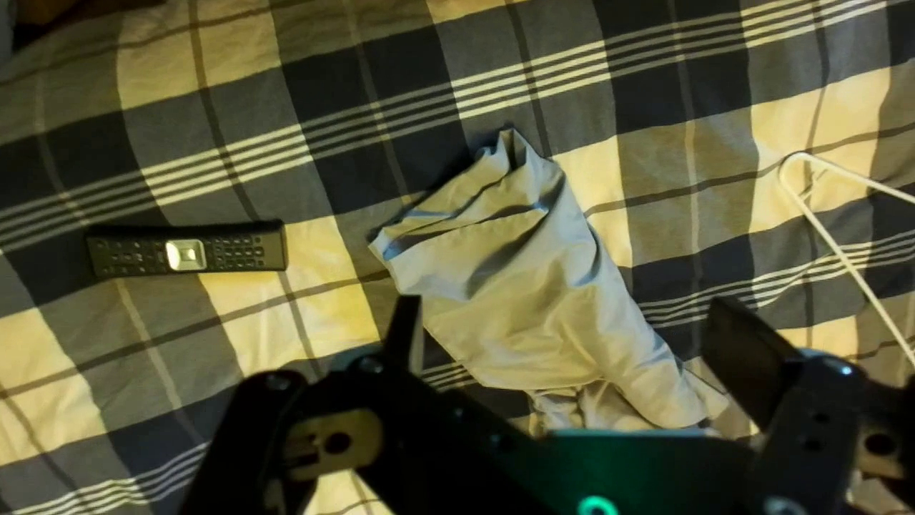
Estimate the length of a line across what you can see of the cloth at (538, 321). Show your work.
Physical span ≈ 19.8 cm
Opposite edges: (467, 370), (616, 268)
Apparent span = sqrt((616 - 467)^2 + (370 - 268)^2) = 181 px
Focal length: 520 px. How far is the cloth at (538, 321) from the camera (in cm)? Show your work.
Depth = focal length * physical span / apparent span = 520 * 19.8 / 181 = 56.9 cm
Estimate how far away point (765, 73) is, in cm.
55.0
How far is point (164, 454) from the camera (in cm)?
61.7
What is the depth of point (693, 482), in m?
0.09
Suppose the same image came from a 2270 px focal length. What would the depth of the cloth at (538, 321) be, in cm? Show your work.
Depth = focal length * physical span / apparent span = 2270 * 19.8 / 181 = 248.3 cm
